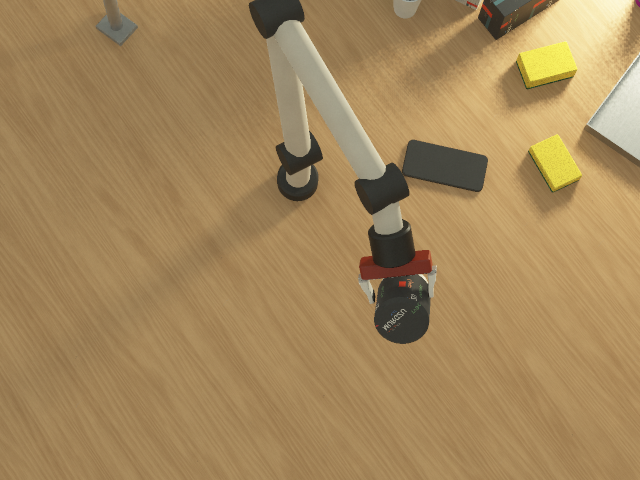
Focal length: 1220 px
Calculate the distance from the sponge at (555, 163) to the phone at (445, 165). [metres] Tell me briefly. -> About 0.21m apart.
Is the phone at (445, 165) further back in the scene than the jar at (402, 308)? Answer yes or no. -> Yes
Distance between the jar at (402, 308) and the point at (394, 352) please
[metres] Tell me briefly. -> Straight line: 0.33m.
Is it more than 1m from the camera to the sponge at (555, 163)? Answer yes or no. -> Yes
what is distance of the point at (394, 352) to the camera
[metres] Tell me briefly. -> 2.28m from the camera.
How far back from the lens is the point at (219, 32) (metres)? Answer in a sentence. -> The point at (219, 32) sits about 2.47m away.
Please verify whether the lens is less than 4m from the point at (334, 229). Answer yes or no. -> Yes
